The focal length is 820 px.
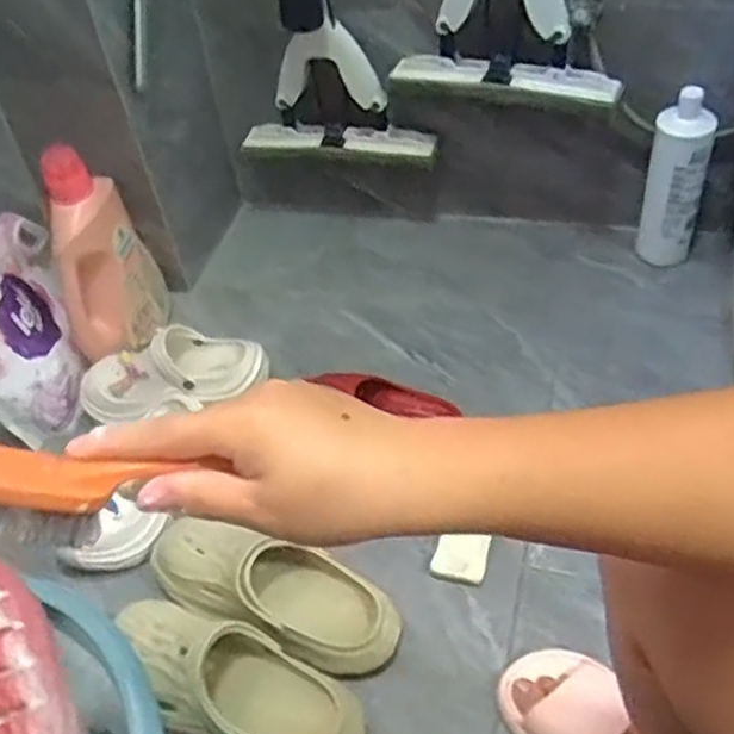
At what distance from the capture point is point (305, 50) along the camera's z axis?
48.05 inches

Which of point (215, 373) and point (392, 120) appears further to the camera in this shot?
point (392, 120)

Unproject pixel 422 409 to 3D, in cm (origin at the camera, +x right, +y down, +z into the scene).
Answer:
(7.3, 5.6, 109.6)

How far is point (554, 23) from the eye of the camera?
1.078 metres

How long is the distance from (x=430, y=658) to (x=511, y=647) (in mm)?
88

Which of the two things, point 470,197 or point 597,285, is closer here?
point 597,285

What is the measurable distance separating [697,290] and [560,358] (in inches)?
9.77

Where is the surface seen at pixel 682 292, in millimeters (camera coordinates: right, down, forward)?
(468, -111, 1249)

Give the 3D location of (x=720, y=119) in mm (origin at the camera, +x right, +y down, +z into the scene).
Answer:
(478, -336, 1134)

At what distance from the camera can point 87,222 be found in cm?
110.5

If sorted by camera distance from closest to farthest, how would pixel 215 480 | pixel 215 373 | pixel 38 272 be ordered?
pixel 215 480 < pixel 215 373 < pixel 38 272

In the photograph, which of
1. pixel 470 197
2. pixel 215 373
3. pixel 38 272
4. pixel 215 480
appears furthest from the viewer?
pixel 470 197

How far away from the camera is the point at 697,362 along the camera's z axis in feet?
3.944

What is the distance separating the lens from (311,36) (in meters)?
1.197

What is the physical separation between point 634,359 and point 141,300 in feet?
2.357

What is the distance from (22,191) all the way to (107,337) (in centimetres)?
29.0

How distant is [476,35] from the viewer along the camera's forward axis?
114.3 cm

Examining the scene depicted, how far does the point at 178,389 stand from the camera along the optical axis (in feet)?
3.581

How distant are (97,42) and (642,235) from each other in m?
0.854

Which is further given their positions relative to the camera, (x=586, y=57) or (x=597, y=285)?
(x=597, y=285)

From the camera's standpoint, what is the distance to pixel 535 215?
1451 mm

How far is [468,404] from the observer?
3.777ft

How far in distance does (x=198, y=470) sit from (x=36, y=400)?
32.49 inches
